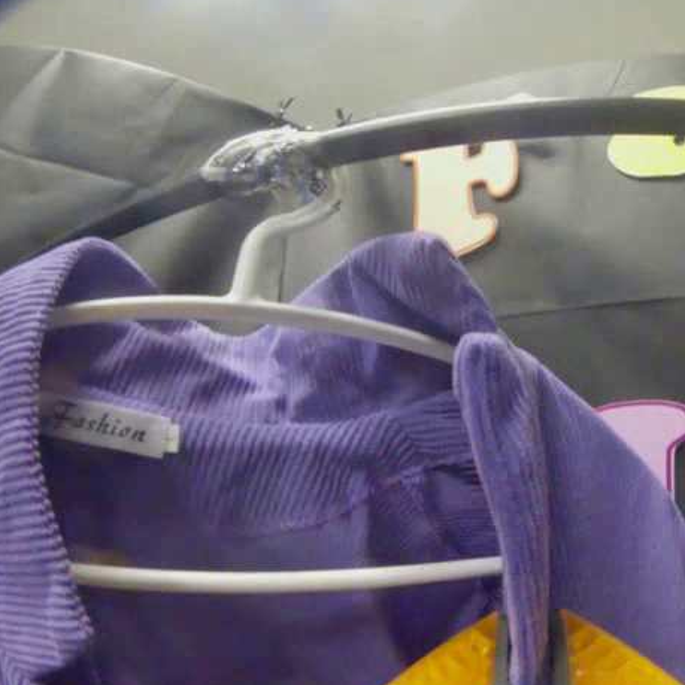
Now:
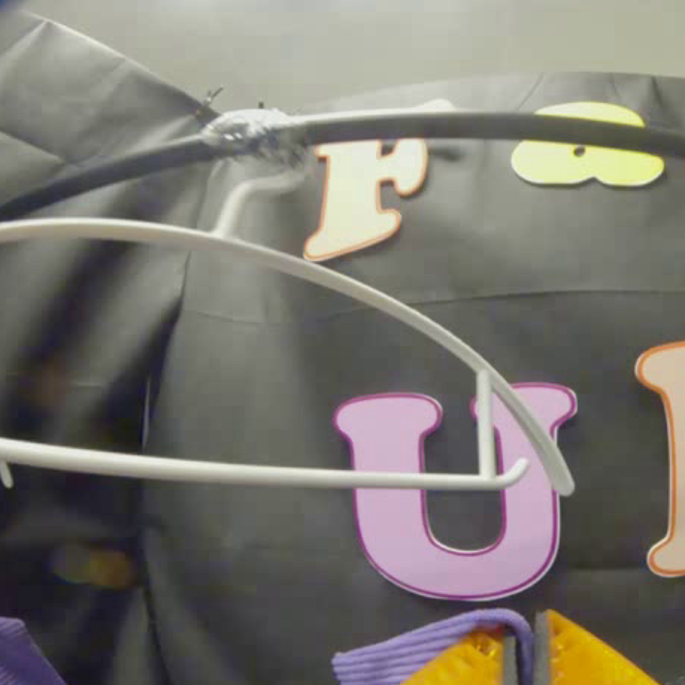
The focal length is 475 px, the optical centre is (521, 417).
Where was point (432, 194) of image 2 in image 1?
[527, 195]
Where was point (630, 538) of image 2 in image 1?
out of view
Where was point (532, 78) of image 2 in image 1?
[615, 64]
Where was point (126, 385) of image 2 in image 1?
hidden
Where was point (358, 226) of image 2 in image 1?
[453, 233]
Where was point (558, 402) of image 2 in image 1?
[676, 421]
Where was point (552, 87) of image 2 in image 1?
[639, 72]
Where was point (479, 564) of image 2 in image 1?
hidden
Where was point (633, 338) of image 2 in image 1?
out of view
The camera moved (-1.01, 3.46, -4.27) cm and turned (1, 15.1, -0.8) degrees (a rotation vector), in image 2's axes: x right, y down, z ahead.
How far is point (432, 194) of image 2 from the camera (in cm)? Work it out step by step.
Match in image 1: (527, 195)
Lens distortion: too large to triangulate
Estimated depth: about 63.4 cm
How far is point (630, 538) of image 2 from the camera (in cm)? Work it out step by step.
Match in image 1: out of view, so can't triangulate
Estimated depth: about 52.7 cm
